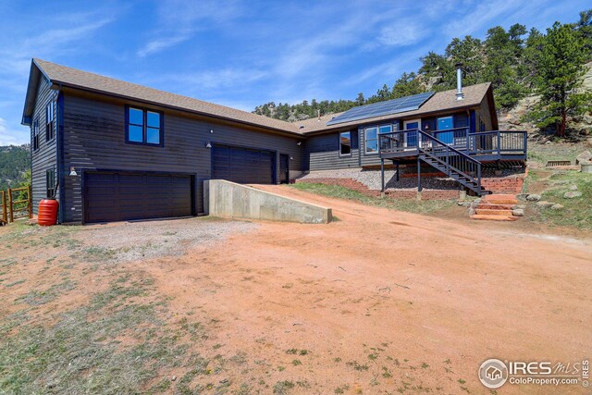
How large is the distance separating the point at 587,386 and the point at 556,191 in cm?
1238

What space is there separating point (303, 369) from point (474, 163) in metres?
14.6

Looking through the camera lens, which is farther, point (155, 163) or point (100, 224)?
point (155, 163)

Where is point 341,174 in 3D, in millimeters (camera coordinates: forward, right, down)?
(19844, 3151, -1591)

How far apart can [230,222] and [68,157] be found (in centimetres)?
666

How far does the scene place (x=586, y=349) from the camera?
285 cm

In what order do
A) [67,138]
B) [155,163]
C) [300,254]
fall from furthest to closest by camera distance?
[155,163]
[67,138]
[300,254]

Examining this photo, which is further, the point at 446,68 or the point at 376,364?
the point at 446,68

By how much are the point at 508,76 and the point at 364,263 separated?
1843 inches

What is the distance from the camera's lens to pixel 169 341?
3.01m

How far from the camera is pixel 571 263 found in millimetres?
5617

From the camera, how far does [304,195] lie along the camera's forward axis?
593 inches

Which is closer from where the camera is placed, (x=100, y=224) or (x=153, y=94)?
(x=100, y=224)

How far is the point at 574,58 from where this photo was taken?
2625cm

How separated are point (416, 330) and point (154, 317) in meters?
3.09

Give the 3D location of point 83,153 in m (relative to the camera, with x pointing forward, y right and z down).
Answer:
(11.50, -8.47, -1.77)

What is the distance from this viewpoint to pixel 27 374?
8.38ft

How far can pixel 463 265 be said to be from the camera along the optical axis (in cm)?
543

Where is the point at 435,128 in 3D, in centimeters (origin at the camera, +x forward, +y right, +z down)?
(1706, 824, -410)

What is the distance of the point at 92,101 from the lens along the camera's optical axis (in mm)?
11836

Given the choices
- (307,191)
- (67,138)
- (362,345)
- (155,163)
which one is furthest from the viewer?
(307,191)

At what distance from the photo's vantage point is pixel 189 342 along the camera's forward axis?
9.81ft

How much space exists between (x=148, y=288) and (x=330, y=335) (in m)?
2.97
